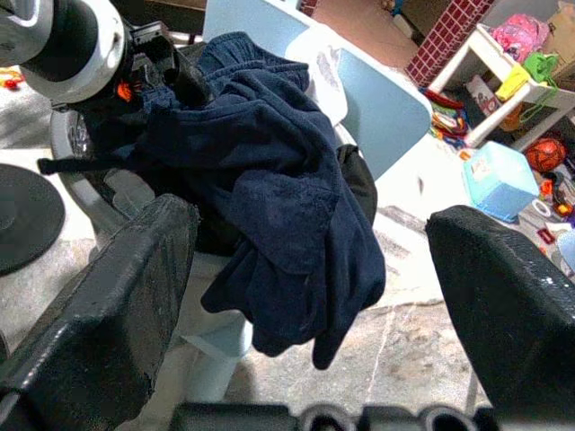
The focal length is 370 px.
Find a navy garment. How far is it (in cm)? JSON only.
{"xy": [256, 150], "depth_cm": 26.5}
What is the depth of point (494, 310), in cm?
7.5
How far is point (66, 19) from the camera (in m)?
0.193
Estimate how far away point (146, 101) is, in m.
0.256
